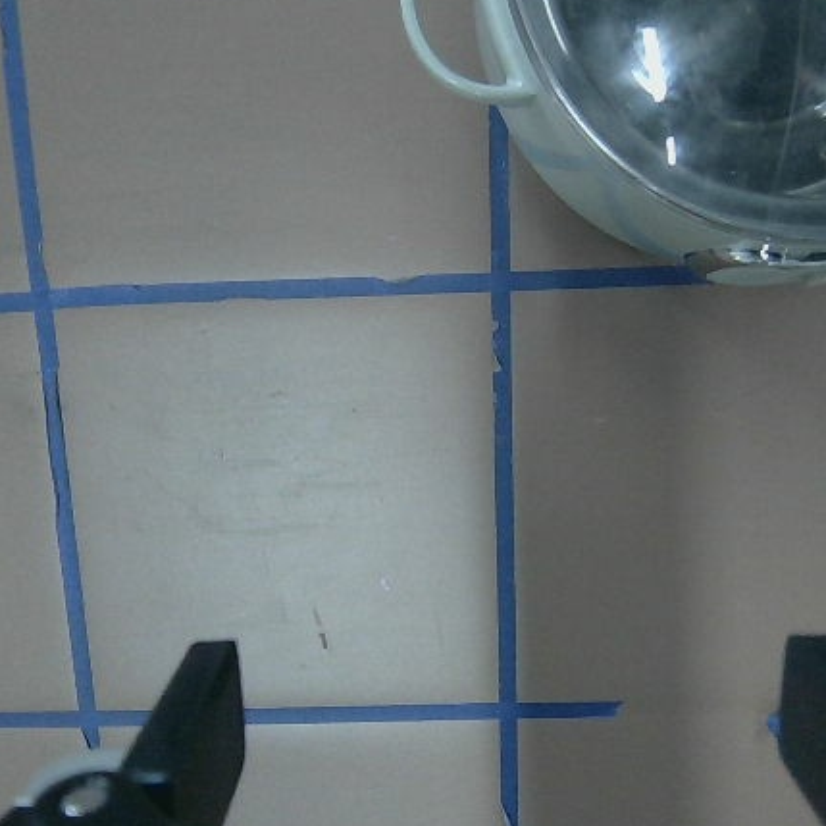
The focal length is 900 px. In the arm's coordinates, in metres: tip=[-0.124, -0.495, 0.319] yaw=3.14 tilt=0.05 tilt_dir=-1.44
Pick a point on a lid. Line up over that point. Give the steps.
Lid: pixel (807, 112)
Spot straight below the gripper: (485, 423)
Offset right in the picture: about 0.141 m
Offset up in the picture: about 0.141 m
Picture right, in the arm's axes = (cos(yaw), sin(yaw)) = (cos(3.14), sin(3.14)) = (-1.000, 0.002)
Picture up, in the arm's axes = (-sin(yaw), cos(yaw)) = (-0.002, -1.000)
Move = offset right * picture right + offset up * picture up = 0.141 * (-1.000, 0.002) + 0.141 * (-0.002, -1.000) = (-0.141, -0.141) m
Target = tip + move = (-0.124, -0.495) + (-0.141, -0.141) = (-0.265, -0.636) m
Distance to move = sqrt((-0.141)^2 + (-0.141)^2) = 0.199 m
Lined up before the move (within 0.02 m)? 0.199 >= 0.02, so no
